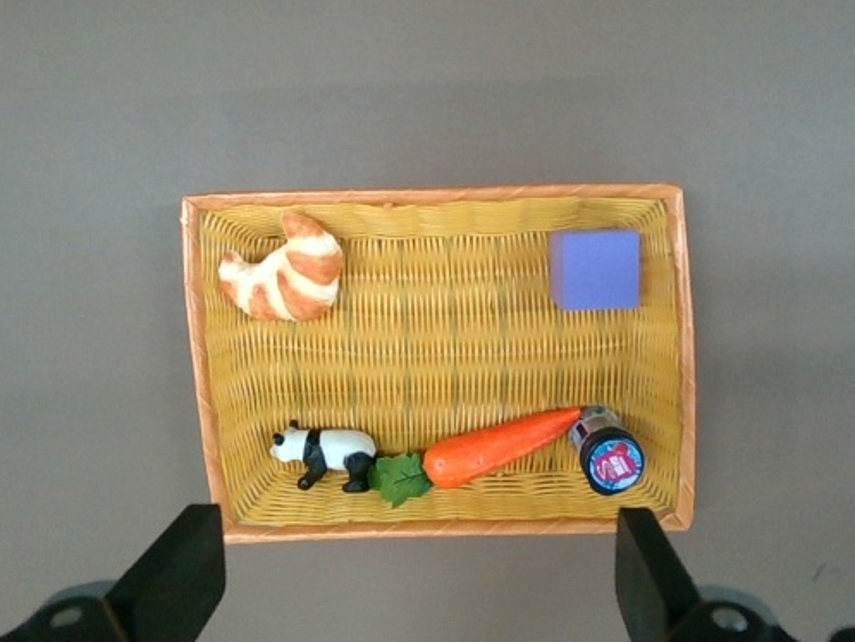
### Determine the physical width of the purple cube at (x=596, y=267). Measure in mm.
70mm.

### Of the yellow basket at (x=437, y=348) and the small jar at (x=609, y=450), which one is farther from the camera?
The yellow basket.

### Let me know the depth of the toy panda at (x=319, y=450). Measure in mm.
568mm.

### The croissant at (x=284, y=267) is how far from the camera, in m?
0.537m.

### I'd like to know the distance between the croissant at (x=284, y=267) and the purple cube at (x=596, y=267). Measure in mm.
248mm.

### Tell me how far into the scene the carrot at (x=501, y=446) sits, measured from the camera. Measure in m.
0.571m.

